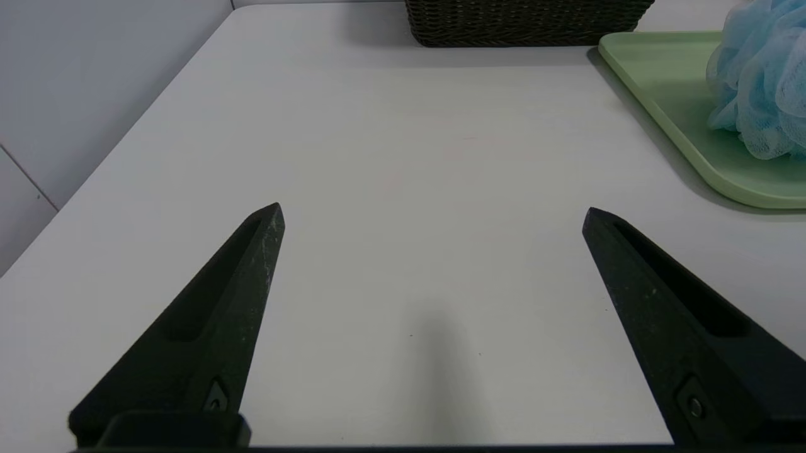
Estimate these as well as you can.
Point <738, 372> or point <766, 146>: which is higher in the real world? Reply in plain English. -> The one that's higher is point <738, 372>.
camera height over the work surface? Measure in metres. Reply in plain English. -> The camera is 0.173 m above the work surface.
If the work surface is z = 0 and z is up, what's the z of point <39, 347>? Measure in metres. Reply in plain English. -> Measured up from the work surface, point <39, 347> is at 0.000 m.
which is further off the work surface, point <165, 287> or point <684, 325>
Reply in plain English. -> Of point <165, 287> and point <684, 325>, point <684, 325> is higher.
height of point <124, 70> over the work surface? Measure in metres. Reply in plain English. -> Measured up from the work surface, point <124, 70> is at 0.027 m.
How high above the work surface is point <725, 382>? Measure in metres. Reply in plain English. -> Point <725, 382> is 0.104 m above the work surface.
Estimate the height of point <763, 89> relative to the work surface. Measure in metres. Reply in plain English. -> Point <763, 89> is 0.053 m above the work surface.
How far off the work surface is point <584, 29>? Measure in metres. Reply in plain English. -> Measured up from the work surface, point <584, 29> is at 0.019 m.
